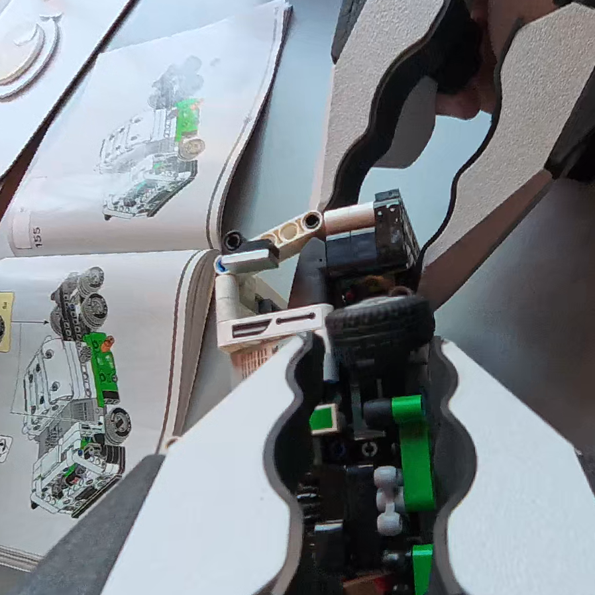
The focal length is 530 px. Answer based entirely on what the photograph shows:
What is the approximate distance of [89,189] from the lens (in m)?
0.39

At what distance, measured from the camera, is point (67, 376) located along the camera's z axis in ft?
1.10

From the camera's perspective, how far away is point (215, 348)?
11.99 inches

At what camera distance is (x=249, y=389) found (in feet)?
0.37

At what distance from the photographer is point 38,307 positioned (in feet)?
1.19
